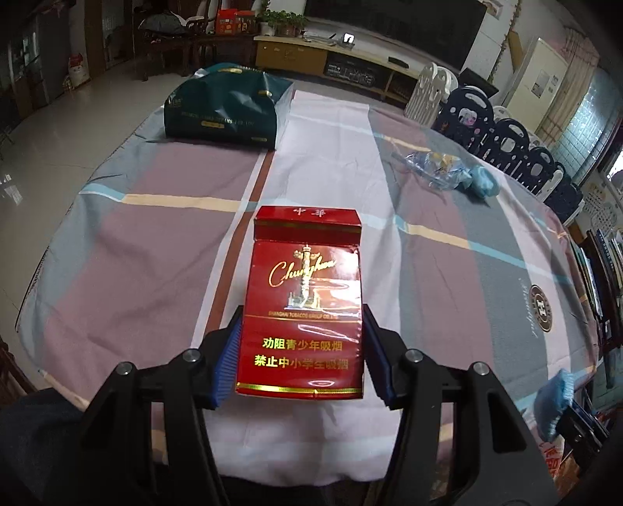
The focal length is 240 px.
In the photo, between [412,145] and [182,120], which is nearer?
[182,120]

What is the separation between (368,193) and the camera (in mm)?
258

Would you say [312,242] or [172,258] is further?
[172,258]

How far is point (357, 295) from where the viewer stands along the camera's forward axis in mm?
111

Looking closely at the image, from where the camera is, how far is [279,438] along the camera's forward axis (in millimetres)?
115

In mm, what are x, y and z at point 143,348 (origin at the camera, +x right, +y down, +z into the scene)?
(-112, 69, 132)

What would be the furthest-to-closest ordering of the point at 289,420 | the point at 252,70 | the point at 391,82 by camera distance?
the point at 391,82 → the point at 252,70 → the point at 289,420

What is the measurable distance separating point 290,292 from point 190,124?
0.258 m

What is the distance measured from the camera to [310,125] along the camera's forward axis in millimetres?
326

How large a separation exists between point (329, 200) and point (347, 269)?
5.38 inches

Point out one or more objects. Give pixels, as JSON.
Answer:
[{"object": "crushed clear plastic wrapper", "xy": [432, 166]}]

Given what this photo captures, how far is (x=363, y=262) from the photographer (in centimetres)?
20.4

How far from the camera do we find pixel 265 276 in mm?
113

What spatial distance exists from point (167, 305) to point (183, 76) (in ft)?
8.341

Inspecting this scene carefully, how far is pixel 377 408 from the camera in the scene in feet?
0.446

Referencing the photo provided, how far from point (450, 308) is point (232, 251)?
0.207 m

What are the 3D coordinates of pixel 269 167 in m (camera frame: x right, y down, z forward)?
(-0.035, -0.092, 0.253)

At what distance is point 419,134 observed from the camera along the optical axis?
0.398 metres
